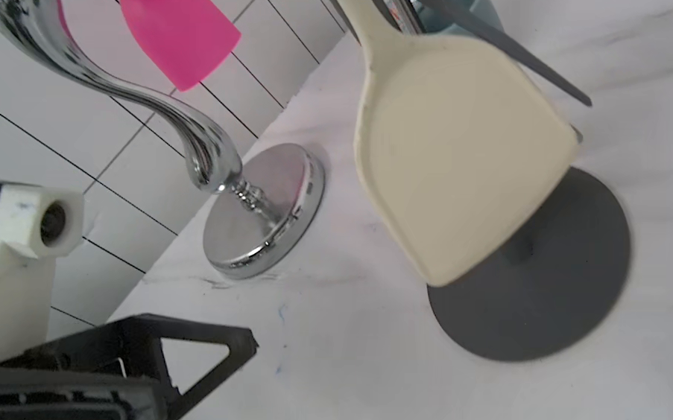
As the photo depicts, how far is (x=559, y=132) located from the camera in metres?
0.217

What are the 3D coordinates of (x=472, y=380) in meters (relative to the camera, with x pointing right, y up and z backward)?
(0.085, -0.098, -0.305)

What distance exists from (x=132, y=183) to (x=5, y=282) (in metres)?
0.419

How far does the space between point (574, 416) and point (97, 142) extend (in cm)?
57.6

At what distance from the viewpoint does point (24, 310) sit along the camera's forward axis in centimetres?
27.4

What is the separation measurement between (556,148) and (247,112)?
0.545 metres

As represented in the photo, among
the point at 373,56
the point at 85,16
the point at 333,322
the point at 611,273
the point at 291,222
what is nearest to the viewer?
the point at 373,56

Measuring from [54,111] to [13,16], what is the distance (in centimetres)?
22.3

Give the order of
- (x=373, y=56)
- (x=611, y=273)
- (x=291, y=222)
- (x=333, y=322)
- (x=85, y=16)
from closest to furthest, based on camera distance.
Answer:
(x=373, y=56) → (x=611, y=273) → (x=333, y=322) → (x=291, y=222) → (x=85, y=16)

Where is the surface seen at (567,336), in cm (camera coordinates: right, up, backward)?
(13.5, -6.8, -27.6)

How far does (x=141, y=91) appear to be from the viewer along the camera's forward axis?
44.7cm

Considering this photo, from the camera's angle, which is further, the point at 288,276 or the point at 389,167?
the point at 288,276

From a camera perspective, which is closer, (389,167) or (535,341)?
(389,167)

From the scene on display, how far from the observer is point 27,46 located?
0.406m

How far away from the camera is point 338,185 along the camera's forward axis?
500 millimetres

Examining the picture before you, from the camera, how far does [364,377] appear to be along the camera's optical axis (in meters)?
0.359

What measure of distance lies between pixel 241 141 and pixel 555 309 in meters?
0.523

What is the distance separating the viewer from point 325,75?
2.116 feet

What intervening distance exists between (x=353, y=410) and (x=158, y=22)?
1.204 feet

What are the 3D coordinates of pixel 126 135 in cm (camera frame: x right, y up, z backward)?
(-24.6, 8.5, -64.2)

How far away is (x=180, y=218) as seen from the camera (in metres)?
0.709

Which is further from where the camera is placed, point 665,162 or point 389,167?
point 665,162

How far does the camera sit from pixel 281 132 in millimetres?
635
